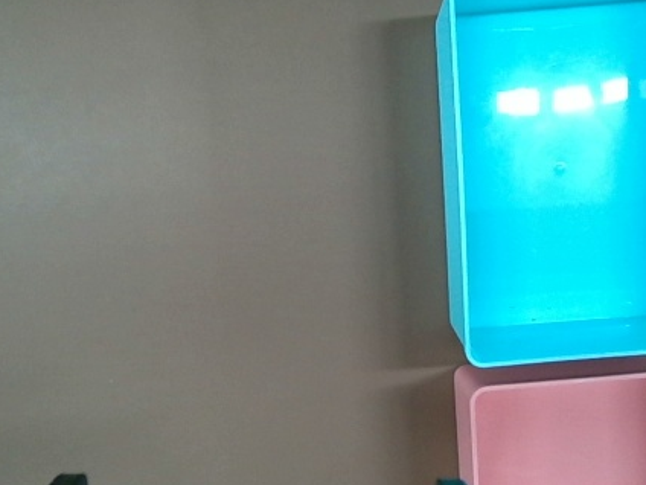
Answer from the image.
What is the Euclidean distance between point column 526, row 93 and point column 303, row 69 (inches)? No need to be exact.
Approx. 8 in
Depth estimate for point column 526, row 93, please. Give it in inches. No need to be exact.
Approx. 23 in
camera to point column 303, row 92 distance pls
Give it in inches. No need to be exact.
Approx. 22 in
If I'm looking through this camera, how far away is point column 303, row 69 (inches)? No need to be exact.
Approx. 22 in
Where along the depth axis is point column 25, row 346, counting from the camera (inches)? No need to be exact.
Approx. 23 in
